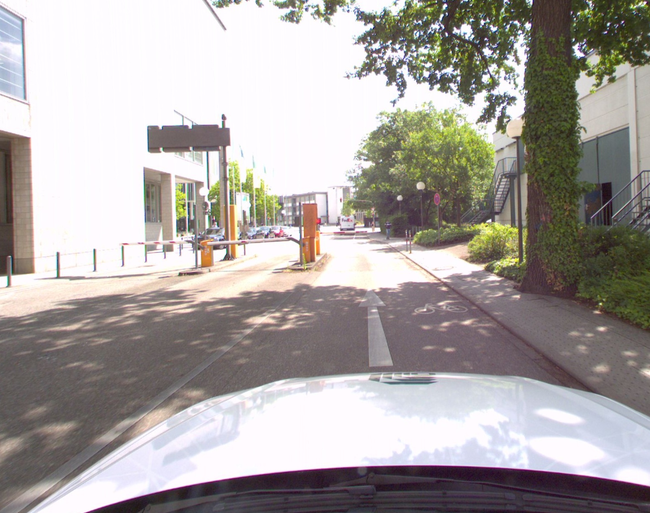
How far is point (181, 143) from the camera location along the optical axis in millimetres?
16983

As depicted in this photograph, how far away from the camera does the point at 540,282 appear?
6.92 metres

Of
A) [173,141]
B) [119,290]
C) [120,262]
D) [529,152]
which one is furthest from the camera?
[120,262]

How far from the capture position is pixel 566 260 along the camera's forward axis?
6634mm

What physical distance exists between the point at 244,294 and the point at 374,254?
35.0 feet

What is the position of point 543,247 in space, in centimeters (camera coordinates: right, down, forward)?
(393, -13, 678)

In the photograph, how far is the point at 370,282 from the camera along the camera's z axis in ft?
33.2

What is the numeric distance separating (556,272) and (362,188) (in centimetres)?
5175

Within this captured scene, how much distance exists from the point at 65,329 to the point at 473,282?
7367 millimetres

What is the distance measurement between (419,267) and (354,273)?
2.43m

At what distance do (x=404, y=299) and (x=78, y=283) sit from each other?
9848 mm

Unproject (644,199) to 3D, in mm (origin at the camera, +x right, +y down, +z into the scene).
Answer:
(10216, -1740, 11373)

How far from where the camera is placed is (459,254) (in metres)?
15.6

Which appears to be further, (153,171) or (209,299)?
(153,171)

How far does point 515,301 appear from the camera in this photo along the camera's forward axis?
6.59 meters

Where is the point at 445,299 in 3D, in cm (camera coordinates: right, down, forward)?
(229, 81, 745)

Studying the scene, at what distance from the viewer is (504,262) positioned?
10.3 m

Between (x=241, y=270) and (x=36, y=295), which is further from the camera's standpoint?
(x=241, y=270)

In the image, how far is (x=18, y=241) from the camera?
54.2 ft

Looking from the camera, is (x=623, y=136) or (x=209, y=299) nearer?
(x=209, y=299)

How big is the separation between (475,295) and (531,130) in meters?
3.18

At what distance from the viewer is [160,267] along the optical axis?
56.6ft

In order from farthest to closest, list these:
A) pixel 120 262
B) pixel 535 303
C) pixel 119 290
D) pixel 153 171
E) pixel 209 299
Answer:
pixel 153 171 → pixel 120 262 → pixel 119 290 → pixel 209 299 → pixel 535 303
